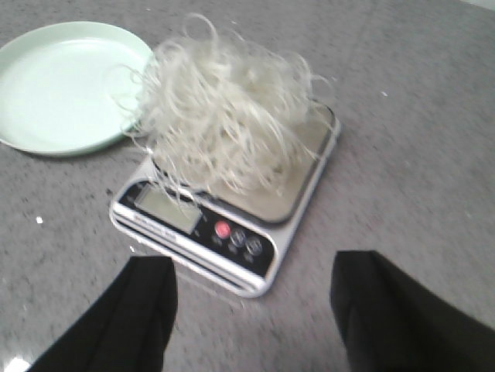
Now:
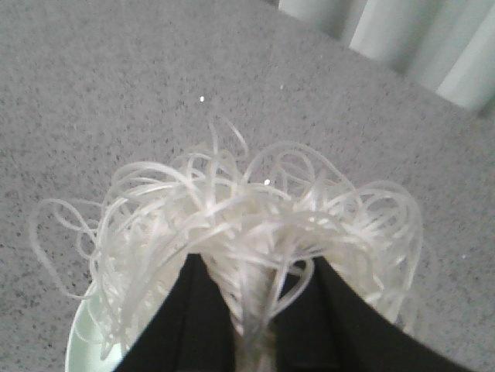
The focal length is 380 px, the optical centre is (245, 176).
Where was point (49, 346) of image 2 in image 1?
out of view
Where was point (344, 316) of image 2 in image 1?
on the gripper
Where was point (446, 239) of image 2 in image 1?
[224, 17]
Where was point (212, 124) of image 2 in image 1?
out of view
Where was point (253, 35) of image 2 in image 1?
out of view
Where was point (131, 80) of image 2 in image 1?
out of view
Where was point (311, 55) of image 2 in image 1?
out of view
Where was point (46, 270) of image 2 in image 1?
out of view
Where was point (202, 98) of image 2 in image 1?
out of view
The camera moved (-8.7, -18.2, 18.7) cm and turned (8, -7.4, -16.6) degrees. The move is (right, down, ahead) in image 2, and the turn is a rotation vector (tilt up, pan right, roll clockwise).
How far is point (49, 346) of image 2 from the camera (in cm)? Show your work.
In image 1: out of view, so can't triangulate
Depth by eye ~ 24.5 cm
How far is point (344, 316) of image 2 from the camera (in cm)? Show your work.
In image 1: it moves with the camera, so can't triangulate
Depth by eye ~ 7.8 cm
